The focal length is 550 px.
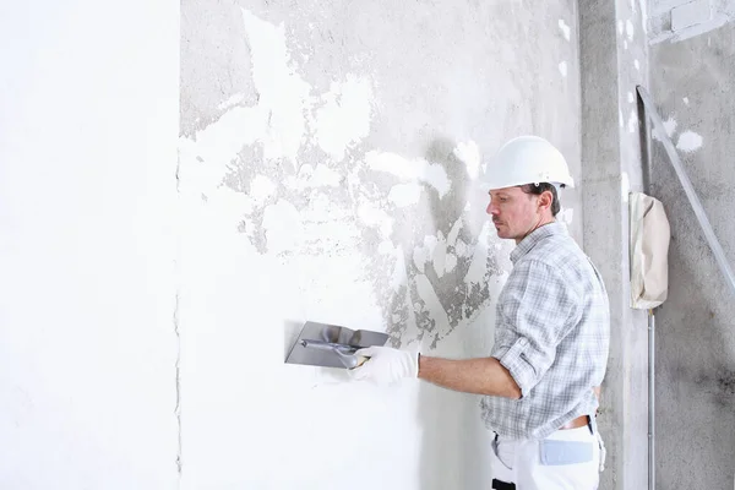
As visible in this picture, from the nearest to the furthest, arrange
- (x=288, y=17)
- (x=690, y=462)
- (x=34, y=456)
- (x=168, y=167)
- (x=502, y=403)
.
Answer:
1. (x=34, y=456)
2. (x=168, y=167)
3. (x=288, y=17)
4. (x=502, y=403)
5. (x=690, y=462)

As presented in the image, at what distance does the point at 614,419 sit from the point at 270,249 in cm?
174

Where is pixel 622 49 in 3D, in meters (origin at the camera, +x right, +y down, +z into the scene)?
(1.10, -0.84, 2.37)

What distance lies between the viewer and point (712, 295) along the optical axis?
89.7 inches

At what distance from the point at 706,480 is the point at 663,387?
0.39 meters

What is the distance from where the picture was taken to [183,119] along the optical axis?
1039 mm

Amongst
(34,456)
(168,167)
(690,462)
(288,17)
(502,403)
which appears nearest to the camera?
(34,456)

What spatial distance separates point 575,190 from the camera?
2.36m

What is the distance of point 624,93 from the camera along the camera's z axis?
2.37 meters

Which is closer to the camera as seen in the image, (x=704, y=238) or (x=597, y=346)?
(x=597, y=346)

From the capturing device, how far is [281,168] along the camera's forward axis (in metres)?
1.22

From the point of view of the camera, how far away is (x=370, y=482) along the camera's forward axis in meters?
1.43

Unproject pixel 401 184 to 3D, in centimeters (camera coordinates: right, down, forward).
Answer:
(9, -17, 152)

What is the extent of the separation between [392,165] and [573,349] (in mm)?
678

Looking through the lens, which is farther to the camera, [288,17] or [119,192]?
[288,17]

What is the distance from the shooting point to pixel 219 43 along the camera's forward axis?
1.11 metres

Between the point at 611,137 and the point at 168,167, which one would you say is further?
the point at 611,137

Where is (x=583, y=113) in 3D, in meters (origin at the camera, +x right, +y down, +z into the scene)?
(0.95, -0.58, 2.42)

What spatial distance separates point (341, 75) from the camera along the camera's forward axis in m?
1.37

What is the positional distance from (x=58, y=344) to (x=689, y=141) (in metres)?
2.47

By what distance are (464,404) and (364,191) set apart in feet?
2.60

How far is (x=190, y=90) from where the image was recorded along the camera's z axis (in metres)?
1.05

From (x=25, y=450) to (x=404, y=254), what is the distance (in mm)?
978
